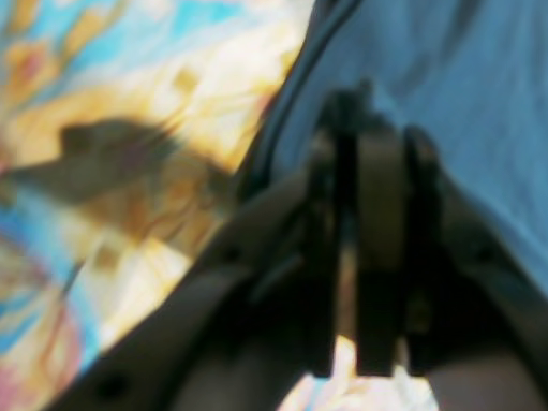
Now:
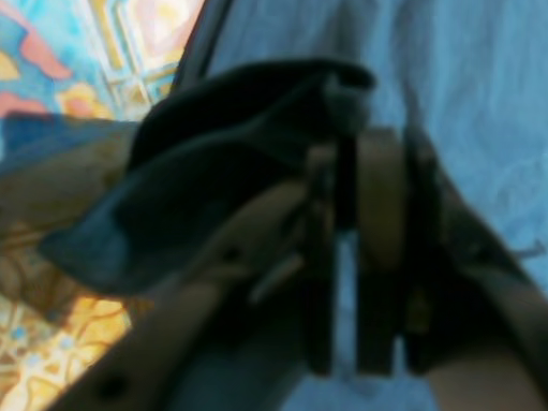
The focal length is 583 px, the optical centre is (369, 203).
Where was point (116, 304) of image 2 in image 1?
hidden
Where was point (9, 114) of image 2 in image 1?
out of view
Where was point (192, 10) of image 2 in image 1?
out of view
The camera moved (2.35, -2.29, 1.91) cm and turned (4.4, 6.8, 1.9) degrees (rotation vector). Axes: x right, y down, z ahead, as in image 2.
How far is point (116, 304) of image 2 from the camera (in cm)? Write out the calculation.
Same point in image 1: hidden, so can't triangulate
Depth: about 15.9 cm
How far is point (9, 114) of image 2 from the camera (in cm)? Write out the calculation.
Same point in image 1: out of view, so can't triangulate
Depth: about 14.6 cm
